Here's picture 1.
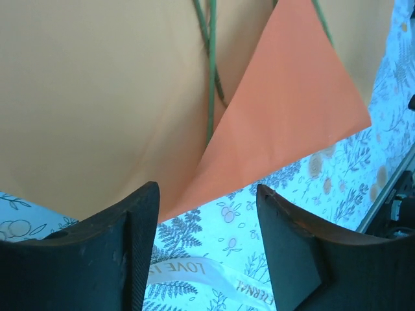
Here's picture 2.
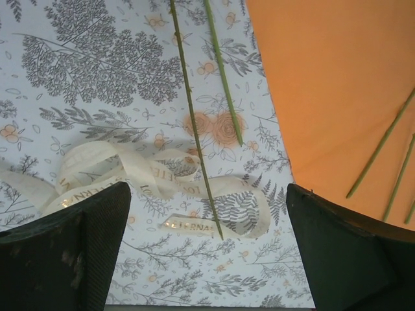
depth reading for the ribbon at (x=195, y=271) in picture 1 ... 20.1 centimetres
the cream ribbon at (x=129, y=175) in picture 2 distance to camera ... 25.8 centimetres
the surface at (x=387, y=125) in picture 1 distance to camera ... 43.3 centimetres
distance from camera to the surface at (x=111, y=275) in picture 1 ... 7.8 centimetres
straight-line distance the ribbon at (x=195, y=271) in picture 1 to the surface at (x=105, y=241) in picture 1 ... 14.6 centimetres
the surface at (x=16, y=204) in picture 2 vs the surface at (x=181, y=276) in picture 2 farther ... the surface at (x=181, y=276) in picture 2
